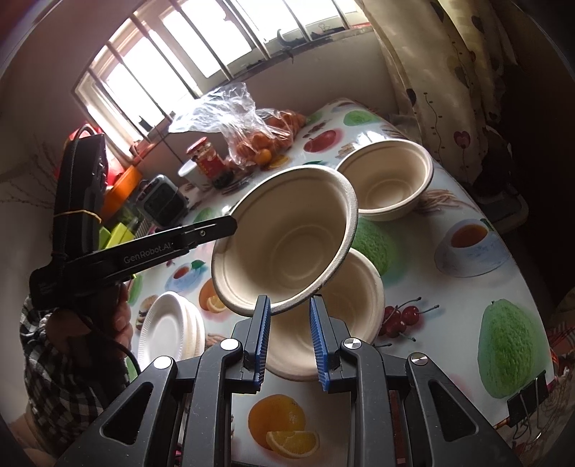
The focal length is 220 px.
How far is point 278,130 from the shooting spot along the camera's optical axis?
488 mm

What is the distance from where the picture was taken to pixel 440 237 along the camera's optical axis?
19.7 cm

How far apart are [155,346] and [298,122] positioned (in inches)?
24.10

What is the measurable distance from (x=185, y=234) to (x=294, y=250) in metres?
0.10

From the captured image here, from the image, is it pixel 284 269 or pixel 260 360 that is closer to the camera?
pixel 260 360

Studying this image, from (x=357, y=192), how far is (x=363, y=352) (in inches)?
9.71

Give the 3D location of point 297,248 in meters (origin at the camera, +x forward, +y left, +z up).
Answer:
(0.204, -0.009, -0.003)

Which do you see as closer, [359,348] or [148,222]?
[359,348]

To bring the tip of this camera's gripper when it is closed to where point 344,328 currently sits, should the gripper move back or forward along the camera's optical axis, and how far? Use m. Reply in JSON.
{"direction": "back", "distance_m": 0.039}

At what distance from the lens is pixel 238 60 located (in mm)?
540

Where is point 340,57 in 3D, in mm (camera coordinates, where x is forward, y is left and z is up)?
(485, -163, 576)

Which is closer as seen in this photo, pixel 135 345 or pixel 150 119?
pixel 135 345

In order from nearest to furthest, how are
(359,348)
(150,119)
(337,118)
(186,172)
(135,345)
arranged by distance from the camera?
(359,348)
(135,345)
(337,118)
(186,172)
(150,119)

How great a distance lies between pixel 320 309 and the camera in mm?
105

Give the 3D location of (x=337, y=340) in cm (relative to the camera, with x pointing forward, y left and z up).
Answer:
(8.2, -2.0, -3.8)

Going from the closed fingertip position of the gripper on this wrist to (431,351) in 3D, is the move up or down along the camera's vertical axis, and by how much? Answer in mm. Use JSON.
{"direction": "down", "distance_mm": 55}

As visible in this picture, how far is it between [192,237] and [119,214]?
33.37 inches

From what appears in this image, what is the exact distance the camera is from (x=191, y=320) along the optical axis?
0.27m

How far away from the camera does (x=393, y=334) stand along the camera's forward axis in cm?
17.5

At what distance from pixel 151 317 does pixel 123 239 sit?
0.48 metres

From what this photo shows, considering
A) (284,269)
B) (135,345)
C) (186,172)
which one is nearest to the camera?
(284,269)

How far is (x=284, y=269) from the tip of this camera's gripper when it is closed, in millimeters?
72

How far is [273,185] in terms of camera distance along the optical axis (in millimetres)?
209

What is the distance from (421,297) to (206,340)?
0.890ft

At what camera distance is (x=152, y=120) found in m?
0.65

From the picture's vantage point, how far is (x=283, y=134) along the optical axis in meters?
0.49

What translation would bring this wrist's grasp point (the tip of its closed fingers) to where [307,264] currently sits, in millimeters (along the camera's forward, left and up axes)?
(60, -17, 20)
